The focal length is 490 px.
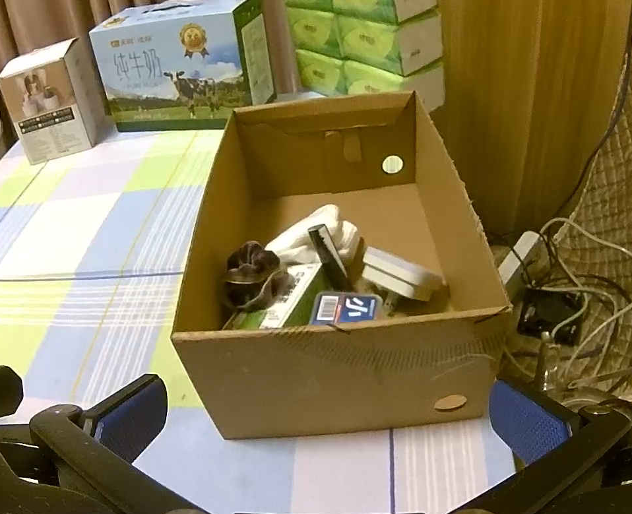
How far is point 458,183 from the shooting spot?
0.38 m

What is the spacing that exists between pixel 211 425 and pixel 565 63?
2.830 ft

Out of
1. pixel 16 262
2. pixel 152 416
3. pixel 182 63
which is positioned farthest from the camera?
pixel 182 63

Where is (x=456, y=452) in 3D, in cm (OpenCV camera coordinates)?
(10.6, 14.9, 34.4)

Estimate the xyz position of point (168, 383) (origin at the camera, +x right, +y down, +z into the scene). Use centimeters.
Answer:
(-13.5, 11.5, 42.6)

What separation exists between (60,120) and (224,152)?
452 mm

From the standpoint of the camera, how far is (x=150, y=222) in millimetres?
615

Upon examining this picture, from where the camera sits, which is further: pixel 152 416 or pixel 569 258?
pixel 569 258

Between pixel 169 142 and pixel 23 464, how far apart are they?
76.0 cm

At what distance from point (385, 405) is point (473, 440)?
0.08m

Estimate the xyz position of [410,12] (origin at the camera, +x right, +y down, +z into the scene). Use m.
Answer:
(0.127, -0.336, 0.610)

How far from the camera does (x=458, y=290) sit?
42.4cm

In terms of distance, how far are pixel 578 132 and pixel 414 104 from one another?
0.58m

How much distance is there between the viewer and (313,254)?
465 mm

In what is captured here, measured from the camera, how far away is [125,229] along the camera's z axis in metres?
0.61

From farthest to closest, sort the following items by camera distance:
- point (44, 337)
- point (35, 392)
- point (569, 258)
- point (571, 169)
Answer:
point (571, 169) > point (569, 258) > point (44, 337) > point (35, 392)

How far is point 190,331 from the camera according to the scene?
0.33m

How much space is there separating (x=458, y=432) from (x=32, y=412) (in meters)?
0.39

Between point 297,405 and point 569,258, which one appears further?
point 569,258

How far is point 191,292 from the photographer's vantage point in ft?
1.12

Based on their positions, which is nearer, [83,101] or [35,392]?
[35,392]

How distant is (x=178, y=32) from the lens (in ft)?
2.22

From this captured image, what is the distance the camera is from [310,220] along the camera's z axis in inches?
18.84
